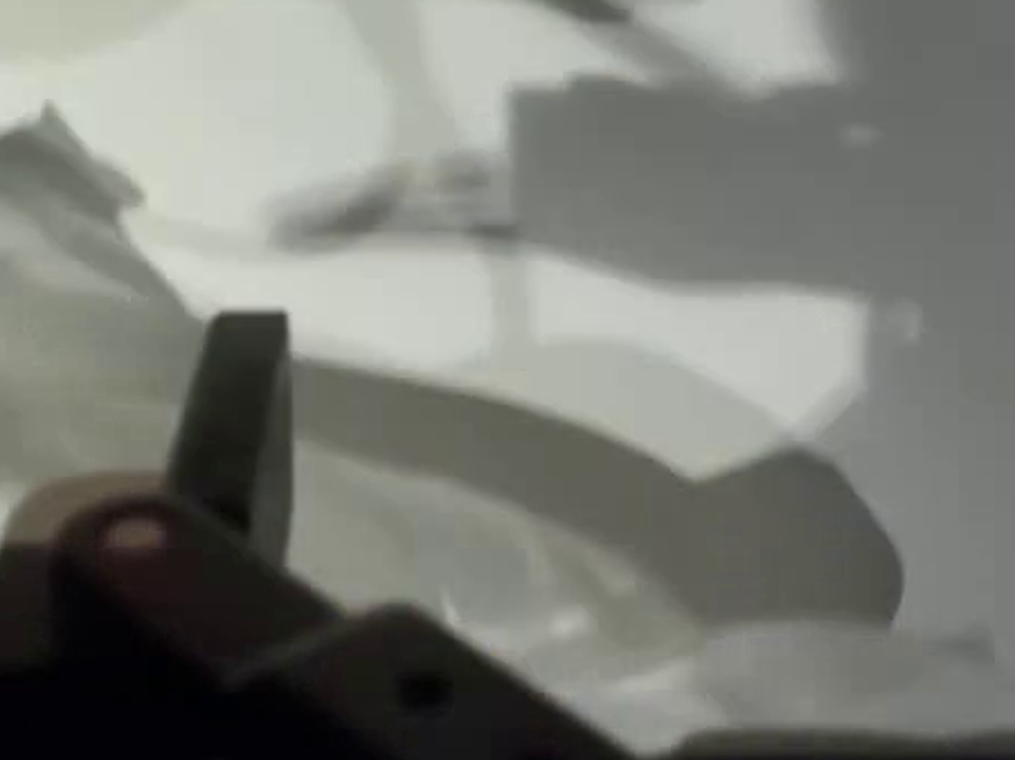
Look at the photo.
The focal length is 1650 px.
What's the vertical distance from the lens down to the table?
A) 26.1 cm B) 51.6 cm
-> A
